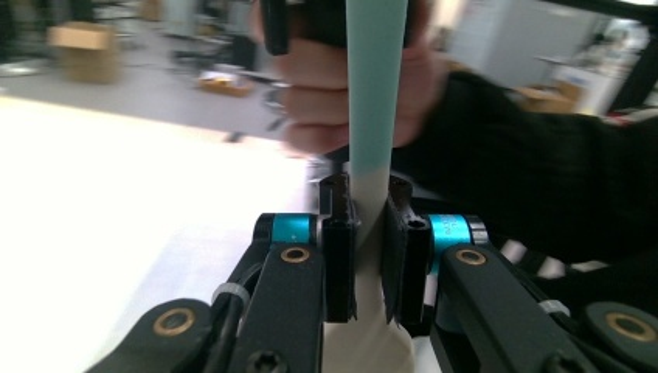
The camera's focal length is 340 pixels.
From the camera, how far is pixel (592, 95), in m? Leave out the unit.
3.00
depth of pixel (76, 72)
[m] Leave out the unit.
2.43
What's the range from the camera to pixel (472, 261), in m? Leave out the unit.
0.07
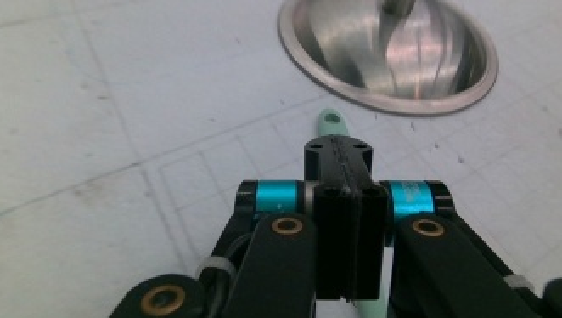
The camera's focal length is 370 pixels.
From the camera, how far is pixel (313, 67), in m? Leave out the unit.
0.22
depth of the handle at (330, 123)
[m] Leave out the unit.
0.20
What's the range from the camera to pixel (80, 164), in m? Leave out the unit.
0.17
